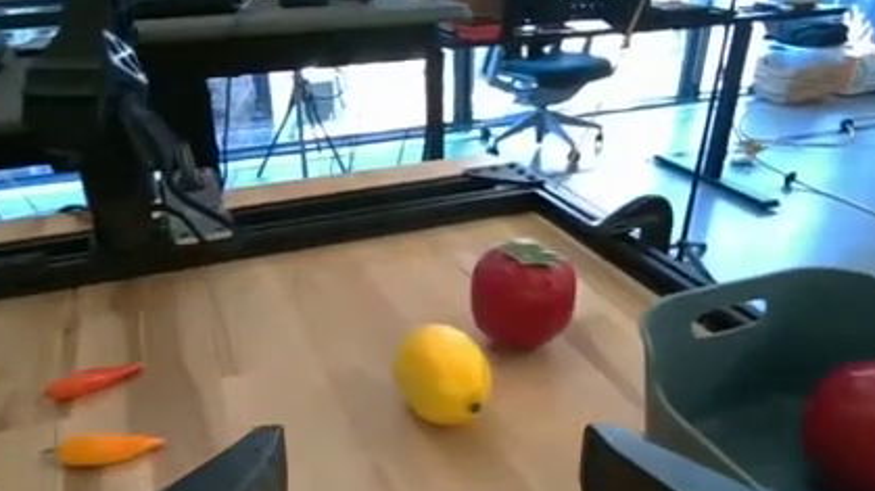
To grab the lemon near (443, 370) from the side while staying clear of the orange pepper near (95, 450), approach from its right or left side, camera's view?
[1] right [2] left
1
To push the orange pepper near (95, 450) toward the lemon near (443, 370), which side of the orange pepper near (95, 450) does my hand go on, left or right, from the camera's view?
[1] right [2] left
2
